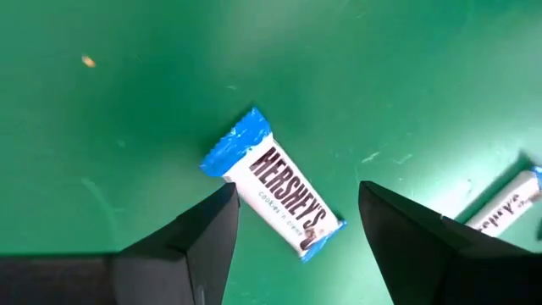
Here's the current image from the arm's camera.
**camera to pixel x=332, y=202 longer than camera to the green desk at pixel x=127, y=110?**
yes

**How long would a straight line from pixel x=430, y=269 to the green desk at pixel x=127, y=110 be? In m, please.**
Approximately 0.107 meters.

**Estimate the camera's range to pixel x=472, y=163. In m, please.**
Roughly 0.173 meters.

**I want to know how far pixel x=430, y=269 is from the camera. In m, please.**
The camera is 0.065 meters from pixel x=430, y=269.

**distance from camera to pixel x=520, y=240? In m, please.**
Pixel x=520, y=240 sits about 0.235 meters away.

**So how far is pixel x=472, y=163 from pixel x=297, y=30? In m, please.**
0.145 meters

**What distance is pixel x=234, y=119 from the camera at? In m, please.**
Approximately 0.115 meters.

